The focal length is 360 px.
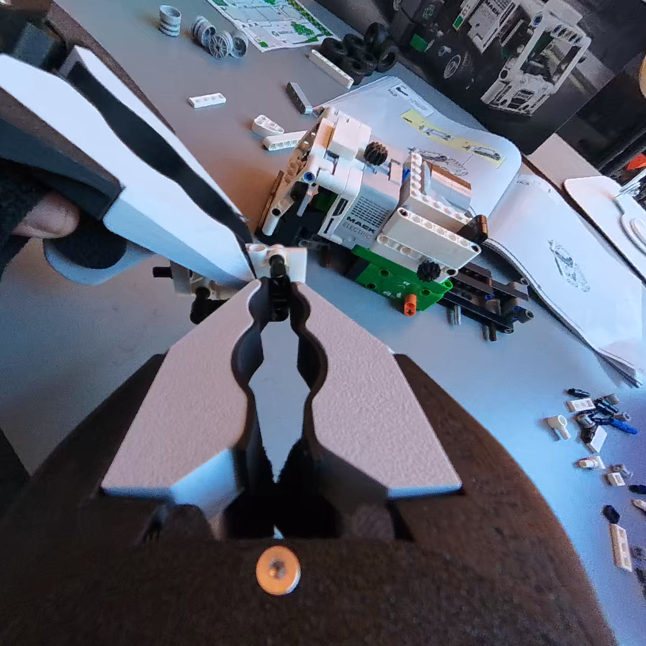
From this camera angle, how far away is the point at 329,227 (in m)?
0.22

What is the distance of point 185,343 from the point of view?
9.5cm

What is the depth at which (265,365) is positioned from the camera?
195 millimetres

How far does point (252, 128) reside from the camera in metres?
0.28

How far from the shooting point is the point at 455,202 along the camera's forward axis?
248 millimetres

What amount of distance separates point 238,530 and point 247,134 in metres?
0.28

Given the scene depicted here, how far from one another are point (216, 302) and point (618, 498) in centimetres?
29.6

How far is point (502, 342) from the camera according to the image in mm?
294

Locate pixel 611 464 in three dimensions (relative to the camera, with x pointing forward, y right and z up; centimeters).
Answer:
(28.0, 20.0, -10.0)

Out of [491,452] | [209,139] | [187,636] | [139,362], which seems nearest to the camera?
[187,636]

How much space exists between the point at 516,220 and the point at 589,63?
0.22 metres

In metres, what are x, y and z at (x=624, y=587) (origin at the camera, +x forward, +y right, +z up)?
(0.231, 0.172, -0.153)

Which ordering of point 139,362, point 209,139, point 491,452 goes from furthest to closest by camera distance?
point 209,139 > point 139,362 > point 491,452

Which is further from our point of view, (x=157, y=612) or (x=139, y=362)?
(x=139, y=362)

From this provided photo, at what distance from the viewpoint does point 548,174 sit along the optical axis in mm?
507

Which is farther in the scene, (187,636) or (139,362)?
(139,362)

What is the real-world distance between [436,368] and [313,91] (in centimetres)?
29.4

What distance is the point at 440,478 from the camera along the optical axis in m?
0.07

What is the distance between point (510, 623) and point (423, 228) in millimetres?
187

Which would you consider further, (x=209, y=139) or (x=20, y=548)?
(x=209, y=139)

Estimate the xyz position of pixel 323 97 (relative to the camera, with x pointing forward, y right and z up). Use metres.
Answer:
(0.361, -0.003, 0.227)

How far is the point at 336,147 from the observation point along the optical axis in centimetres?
20.2

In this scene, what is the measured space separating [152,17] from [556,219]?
1.443ft
